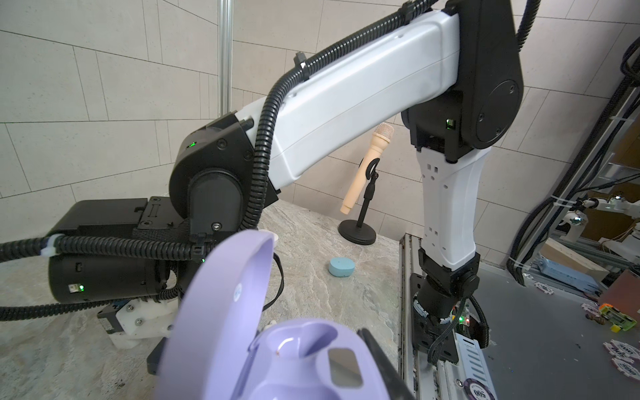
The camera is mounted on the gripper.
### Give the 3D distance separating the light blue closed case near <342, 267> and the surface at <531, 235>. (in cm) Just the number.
53.8

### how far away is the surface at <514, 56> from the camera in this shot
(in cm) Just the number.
18.2

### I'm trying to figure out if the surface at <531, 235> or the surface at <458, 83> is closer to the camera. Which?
surface at <458, 83>

